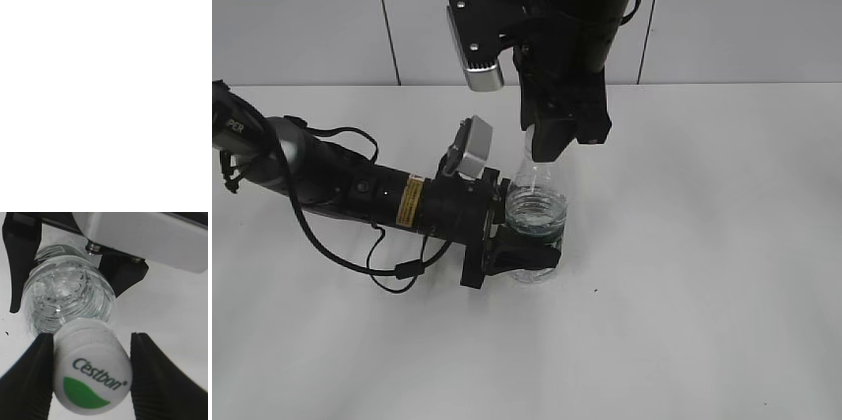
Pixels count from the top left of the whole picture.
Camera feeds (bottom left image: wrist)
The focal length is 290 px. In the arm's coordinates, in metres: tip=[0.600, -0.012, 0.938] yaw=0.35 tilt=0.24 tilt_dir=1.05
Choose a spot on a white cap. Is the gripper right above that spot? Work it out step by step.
White cap: pixel (92, 373)
Where the gripper would land: (93, 356)
Error right in the image: about -0.004 m
Error up in the image: about 0.003 m
Image right, in the arm's axes = (cos(yaw), sin(yaw)) = (cos(0.35), sin(0.35)) = (0.939, 0.343)
Image up, in the arm's axes = (-sin(yaw), cos(yaw)) = (-0.343, 0.939)
Move = error right * image right + error up * image up = -0.004 * (0.939, 0.343) + 0.003 * (-0.343, 0.939) = (-0.005, 0.001) m
Goal = tip + move = (0.600, -0.012) + (-0.005, 0.001) = (0.595, -0.011) m
Distance to move = sqrt((-0.005)^2 + 0.001^2) = 0.005 m
Lined up (within 0.02 m)? 0.005 < 0.02, so yes
